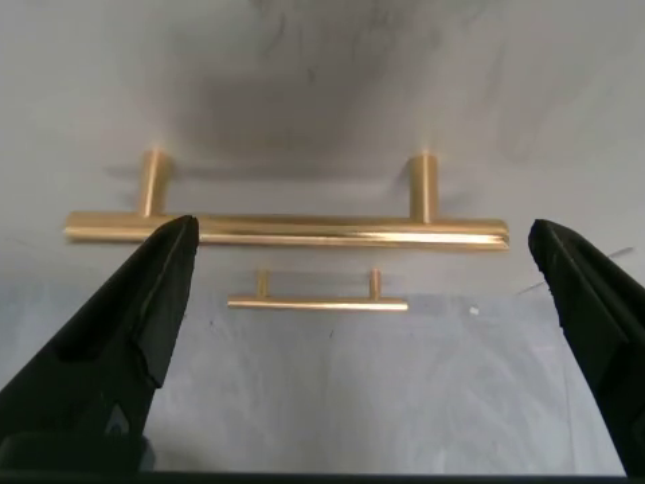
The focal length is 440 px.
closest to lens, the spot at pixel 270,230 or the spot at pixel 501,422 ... The spot at pixel 270,230.
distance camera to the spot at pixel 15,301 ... 23.1 in.
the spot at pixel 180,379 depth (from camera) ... 21.4 in.
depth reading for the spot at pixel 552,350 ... 21.3 in.
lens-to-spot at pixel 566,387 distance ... 20.8 in.
